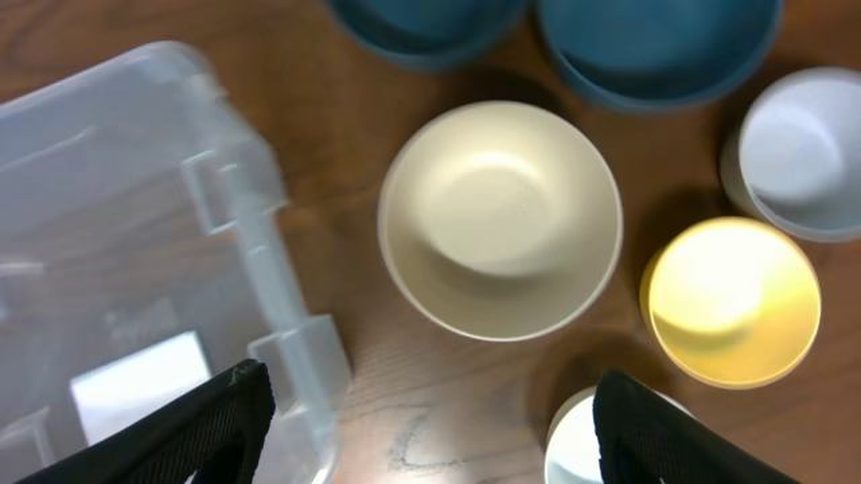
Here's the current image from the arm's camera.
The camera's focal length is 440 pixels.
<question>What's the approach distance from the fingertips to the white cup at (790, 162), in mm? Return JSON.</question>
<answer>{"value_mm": 280}</answer>
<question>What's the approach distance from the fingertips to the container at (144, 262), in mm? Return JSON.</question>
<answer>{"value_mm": 266}</answer>
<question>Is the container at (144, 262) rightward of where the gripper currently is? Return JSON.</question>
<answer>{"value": false}</answer>
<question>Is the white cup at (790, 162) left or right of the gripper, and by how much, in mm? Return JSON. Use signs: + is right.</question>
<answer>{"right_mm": 297}</answer>
